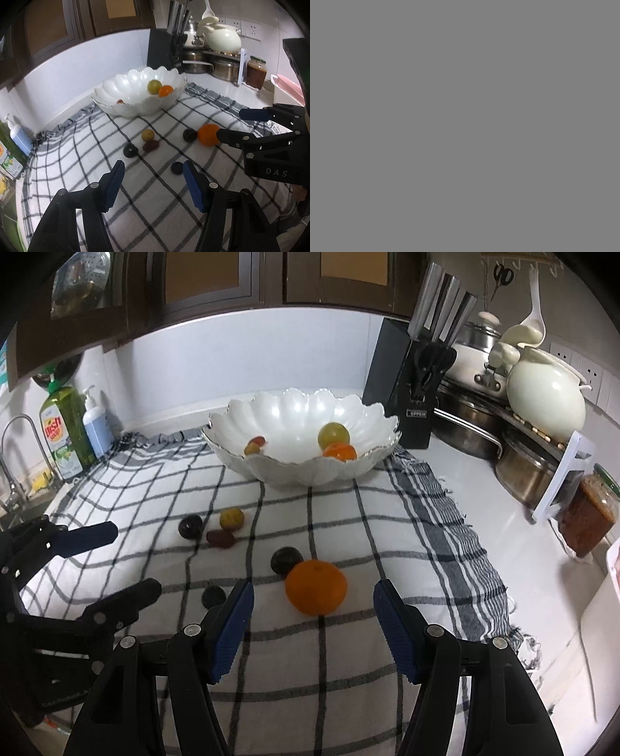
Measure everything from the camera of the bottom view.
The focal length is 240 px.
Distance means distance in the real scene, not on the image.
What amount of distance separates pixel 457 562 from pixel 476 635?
8.4 centimetres

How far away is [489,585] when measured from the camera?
0.617 feet

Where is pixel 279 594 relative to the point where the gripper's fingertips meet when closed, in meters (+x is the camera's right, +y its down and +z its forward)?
(-0.030, 0.028, 0.068)

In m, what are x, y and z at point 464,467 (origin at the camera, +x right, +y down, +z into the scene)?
(0.278, -0.095, 0.368)

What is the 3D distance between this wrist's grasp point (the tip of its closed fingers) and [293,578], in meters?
0.051

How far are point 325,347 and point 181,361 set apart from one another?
0.302 metres

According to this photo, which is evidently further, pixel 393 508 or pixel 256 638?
pixel 393 508

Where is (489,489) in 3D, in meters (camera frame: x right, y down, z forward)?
(0.301, -0.050, 0.324)

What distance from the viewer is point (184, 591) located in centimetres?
19.2

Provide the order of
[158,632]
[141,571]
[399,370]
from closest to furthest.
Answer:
[158,632], [141,571], [399,370]

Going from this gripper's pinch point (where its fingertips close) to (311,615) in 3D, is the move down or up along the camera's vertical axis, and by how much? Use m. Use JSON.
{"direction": "down", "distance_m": 0.035}

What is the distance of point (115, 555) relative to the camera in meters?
0.212

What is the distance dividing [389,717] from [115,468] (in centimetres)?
57.2

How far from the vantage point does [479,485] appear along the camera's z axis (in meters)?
0.330

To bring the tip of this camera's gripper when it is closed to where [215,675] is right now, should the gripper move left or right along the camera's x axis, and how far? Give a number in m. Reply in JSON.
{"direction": "left", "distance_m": 0.033}

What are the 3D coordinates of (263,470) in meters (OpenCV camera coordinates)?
(-0.052, -0.050, 0.244)

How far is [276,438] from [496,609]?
39.9 centimetres

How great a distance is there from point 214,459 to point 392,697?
0.387 metres

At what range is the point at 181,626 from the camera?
0.548 feet

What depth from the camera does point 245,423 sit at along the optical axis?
0.384m

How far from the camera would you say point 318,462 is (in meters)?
0.225

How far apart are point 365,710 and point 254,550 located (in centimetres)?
17.5

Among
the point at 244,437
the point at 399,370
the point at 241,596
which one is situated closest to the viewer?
the point at 241,596

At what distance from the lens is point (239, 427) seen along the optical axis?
0.373 meters

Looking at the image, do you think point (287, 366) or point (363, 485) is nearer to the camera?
point (363, 485)

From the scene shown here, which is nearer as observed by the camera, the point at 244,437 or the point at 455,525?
the point at 455,525

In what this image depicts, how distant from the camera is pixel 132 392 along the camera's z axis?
0.359 m
